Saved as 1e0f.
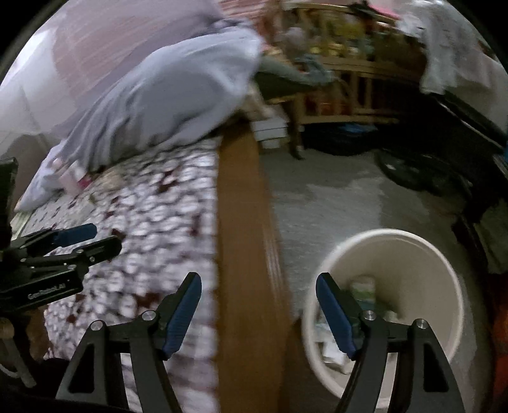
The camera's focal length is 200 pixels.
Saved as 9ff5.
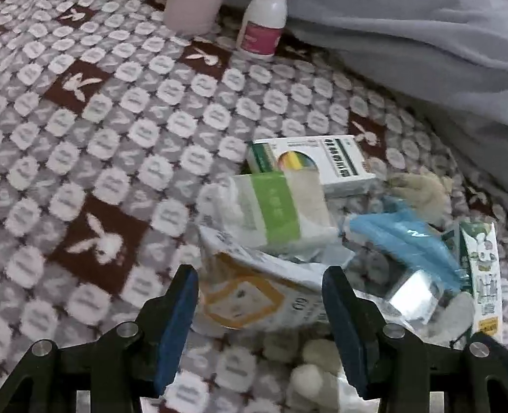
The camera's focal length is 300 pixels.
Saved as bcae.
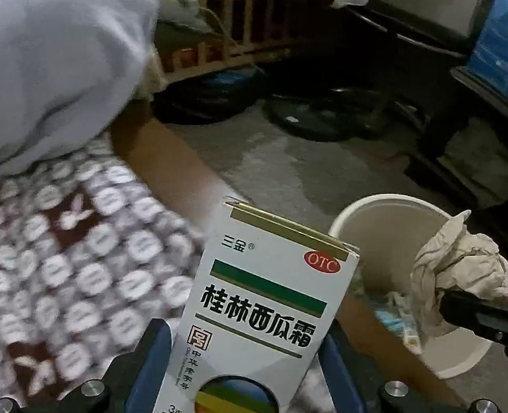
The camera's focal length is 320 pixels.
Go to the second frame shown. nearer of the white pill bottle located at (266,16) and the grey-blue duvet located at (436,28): The grey-blue duvet
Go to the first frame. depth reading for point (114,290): 7.0 inches
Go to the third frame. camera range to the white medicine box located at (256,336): 4.0 inches
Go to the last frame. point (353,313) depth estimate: 8.9 inches
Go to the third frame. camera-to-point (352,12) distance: 35.0 inches
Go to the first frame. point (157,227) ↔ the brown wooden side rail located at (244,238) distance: 4.9 inches
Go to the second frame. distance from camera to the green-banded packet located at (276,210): 7.8 inches
